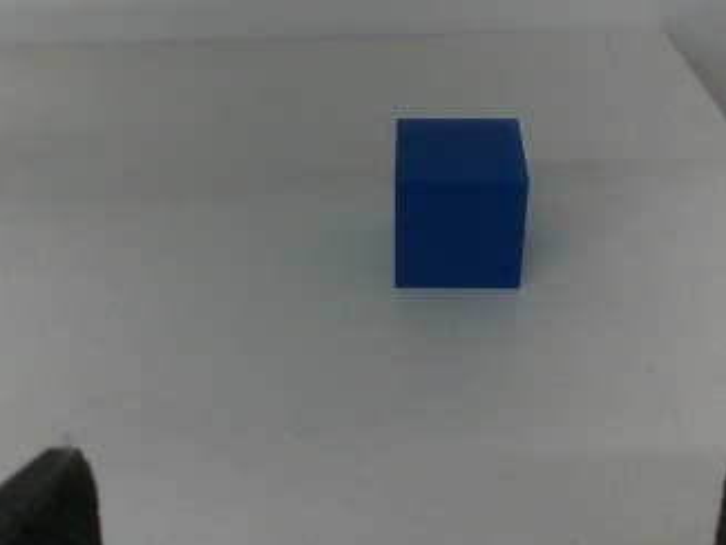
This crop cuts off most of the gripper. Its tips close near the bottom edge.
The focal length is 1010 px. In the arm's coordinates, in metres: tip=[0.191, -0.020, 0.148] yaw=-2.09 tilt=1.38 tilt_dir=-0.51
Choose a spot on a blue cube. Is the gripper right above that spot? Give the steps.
Blue cube: at (461, 202)
Where the gripper would land: below the image
Error right in the image ≈ 0.031 m
Error up in the image ≈ 0.242 m
Image right, in the arm's axes = (cos(yaw), sin(yaw)) = (cos(-2.09), sin(-2.09)) = (-0.496, -0.868)
Image up, in the arm's axes = (-sin(yaw), cos(yaw)) = (0.868, -0.496)
Move = error right × image right + error up × image up = 0.031 × (-0.496, -0.868) + 0.242 × (0.868, -0.496) = (0.195, -0.147) m
Target = tip + move = (0.191, -0.020) + (0.195, -0.147) = (0.386, -0.167) m
Length of the move = √(0.195² + (-0.147)²) = 0.244 m
Lined up (within 0.02 m)? 0.244 ≥ 0.02, so no
